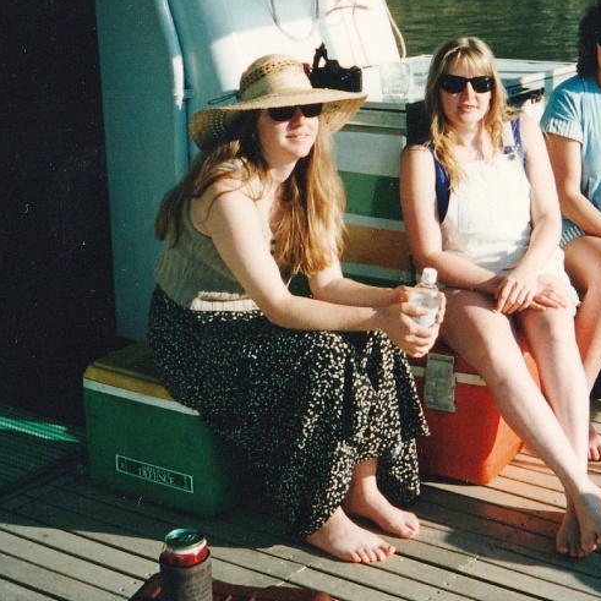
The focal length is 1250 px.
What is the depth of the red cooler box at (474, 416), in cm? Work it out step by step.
Endpoints: (450, 349), (450, 481)
Actual size ≈ 29.0 cm
Apparent size = 481 − 349 = 132 px
Distance from the camera = focal length × actual size / apparent size = 1250 × 29.0 / 132 = 274.6 cm
